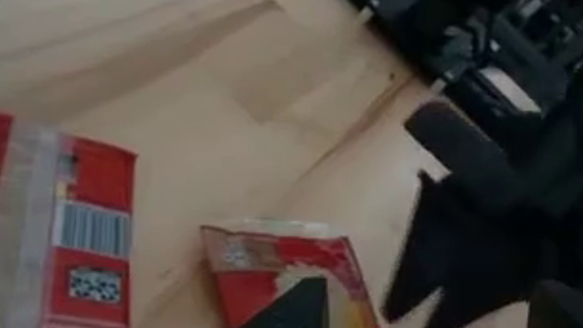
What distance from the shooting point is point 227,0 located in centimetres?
54.0

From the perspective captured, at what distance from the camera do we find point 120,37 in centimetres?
43.6

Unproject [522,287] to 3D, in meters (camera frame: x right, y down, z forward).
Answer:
(0.129, 0.068, 0.327)

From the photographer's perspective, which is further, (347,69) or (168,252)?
(347,69)

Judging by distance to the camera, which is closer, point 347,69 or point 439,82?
point 347,69

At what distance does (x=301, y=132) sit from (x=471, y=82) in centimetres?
27.1

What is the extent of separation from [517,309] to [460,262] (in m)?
0.213

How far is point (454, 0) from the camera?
62.6 centimetres

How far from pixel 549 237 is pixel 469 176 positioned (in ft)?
0.274

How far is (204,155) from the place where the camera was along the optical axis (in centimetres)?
40.5

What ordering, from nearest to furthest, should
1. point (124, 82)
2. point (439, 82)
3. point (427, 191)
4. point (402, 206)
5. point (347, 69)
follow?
1. point (427, 191)
2. point (124, 82)
3. point (402, 206)
4. point (347, 69)
5. point (439, 82)

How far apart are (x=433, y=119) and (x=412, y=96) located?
34.8 cm

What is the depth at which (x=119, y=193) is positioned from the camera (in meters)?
0.335

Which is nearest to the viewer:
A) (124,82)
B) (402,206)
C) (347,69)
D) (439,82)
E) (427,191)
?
(427,191)

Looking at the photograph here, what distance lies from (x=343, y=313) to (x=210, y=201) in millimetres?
105

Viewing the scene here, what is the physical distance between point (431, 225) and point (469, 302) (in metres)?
0.062

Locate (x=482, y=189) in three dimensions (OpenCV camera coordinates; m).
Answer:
(0.083, 0.011, 0.258)

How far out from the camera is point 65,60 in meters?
0.394

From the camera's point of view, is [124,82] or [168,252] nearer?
[168,252]

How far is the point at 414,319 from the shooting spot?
40.9 cm

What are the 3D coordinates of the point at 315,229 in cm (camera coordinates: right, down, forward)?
(1.7, 4.4, 41.2)

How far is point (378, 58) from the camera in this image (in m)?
0.627

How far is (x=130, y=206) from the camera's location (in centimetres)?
33.4
